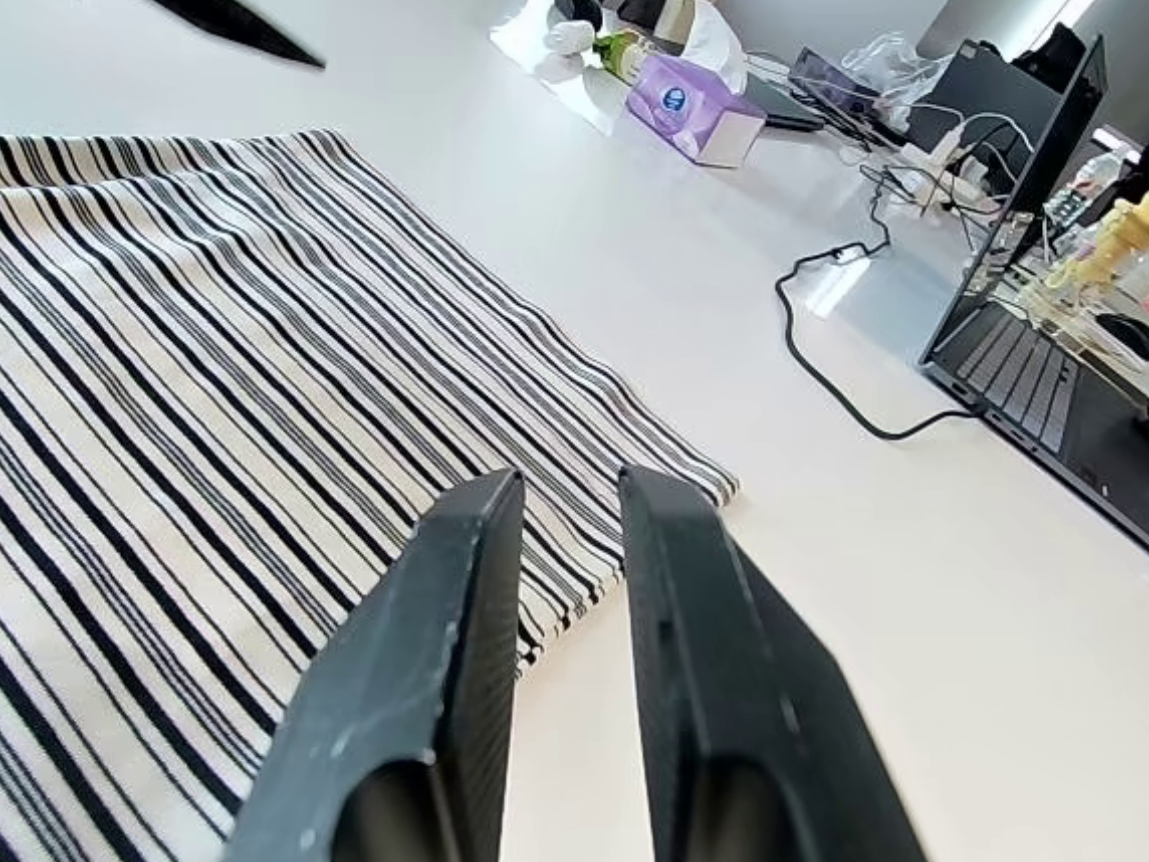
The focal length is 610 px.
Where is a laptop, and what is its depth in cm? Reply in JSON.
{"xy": [1039, 394], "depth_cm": 59.6}
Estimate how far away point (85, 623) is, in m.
0.17
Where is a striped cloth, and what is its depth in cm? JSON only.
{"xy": [223, 360], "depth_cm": 24.4}
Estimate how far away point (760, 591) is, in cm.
6.6
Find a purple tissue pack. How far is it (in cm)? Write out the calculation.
Location: (683, 99)
Opposite edges: (641, 69), (748, 151)
Span in pixels = sqrt((748 - 641)^2 + (151 - 69)^2) = 135 px
True span: about 14.9 cm
Distance = focal length * true span / span in pixels = 610 * 14.9 / 135 = 67.3 cm
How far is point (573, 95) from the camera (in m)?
0.67
